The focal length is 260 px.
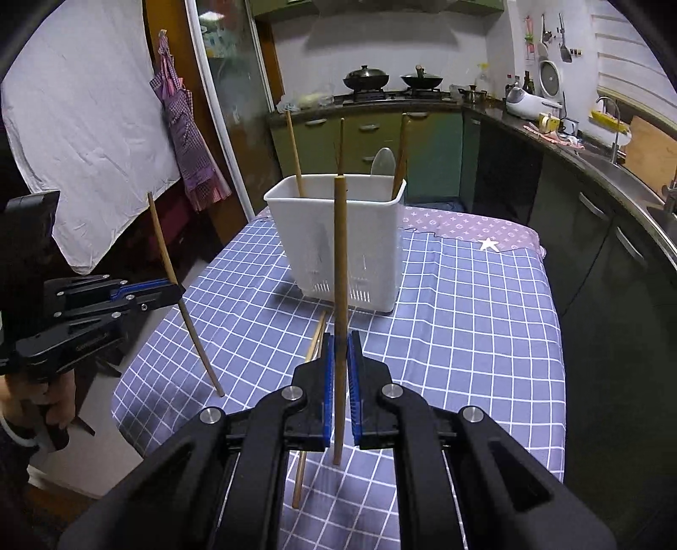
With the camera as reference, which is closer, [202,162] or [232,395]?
[232,395]

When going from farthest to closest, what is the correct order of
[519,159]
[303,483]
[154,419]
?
[519,159] → [154,419] → [303,483]

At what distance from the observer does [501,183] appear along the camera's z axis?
104.8cm

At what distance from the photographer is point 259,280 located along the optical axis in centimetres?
41.3

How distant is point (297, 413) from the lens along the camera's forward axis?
0.07 meters

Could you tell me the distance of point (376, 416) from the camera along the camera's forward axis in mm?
69

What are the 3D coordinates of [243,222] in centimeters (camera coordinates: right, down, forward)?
(-54.1, -32.9, 142.7)

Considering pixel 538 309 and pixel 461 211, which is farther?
pixel 461 211

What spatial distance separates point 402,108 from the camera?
134.2cm

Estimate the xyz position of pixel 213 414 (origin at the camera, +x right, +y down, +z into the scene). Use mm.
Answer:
(-38, 42, 66)

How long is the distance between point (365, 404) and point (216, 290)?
15.95 inches

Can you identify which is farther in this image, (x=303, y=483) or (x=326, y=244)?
(x=326, y=244)

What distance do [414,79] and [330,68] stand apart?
690mm

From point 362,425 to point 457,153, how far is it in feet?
6.17

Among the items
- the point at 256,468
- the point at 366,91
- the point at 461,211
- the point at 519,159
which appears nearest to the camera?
the point at 256,468

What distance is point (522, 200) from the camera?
2.868 ft

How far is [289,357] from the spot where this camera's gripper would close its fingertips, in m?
0.19

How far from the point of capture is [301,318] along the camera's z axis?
346 mm

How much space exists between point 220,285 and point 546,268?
3.460 feet

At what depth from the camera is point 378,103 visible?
53.61 inches

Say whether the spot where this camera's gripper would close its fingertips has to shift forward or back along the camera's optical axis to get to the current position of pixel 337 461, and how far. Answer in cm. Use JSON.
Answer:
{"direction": "forward", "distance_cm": 7.3}

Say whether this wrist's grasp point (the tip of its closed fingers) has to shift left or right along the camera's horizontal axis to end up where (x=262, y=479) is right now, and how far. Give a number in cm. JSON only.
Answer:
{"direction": "left", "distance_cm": 1.9}

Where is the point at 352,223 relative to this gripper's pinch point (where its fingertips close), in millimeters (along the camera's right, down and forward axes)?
(15, -89, 114)

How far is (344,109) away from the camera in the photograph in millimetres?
1392

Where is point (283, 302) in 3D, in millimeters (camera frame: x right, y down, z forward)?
(-76, 34, 370)

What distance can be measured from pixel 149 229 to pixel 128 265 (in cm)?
35.3

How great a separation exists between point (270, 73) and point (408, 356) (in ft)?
6.90
